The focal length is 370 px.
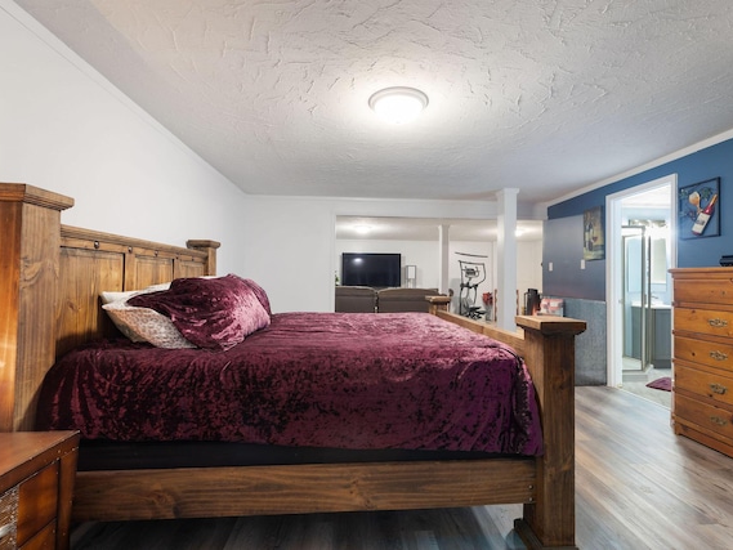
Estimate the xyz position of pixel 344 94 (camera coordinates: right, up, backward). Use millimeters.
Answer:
(-126, 1060, -2171)

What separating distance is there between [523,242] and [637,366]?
20.6ft

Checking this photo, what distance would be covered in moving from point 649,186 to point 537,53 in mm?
2520

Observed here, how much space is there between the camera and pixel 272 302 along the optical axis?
16.3ft

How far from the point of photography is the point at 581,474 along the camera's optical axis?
81.3 inches

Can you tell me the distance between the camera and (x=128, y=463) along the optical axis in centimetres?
135

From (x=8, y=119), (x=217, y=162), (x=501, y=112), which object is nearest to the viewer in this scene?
(x=8, y=119)

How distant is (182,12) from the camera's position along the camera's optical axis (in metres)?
1.52

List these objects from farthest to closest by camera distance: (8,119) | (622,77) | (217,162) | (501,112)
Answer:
(217,162), (501,112), (622,77), (8,119)

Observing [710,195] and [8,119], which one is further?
[710,195]

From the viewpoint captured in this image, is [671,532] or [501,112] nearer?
[671,532]

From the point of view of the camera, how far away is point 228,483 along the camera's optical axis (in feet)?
4.46

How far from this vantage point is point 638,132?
8.75 ft

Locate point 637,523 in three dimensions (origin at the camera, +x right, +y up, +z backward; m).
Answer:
(1.22, -1.12, -1.63)

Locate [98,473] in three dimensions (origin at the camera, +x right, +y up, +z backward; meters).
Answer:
(-0.95, -0.70, -1.34)

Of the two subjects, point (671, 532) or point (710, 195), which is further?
point (710, 195)

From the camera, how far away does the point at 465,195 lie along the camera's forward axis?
477 cm

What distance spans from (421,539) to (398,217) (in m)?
4.08

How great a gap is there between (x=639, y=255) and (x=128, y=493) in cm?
552

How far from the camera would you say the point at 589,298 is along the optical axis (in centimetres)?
428

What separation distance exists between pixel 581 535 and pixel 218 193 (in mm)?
3946

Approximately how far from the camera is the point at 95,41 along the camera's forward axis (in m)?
1.76

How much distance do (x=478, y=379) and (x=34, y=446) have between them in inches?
55.3
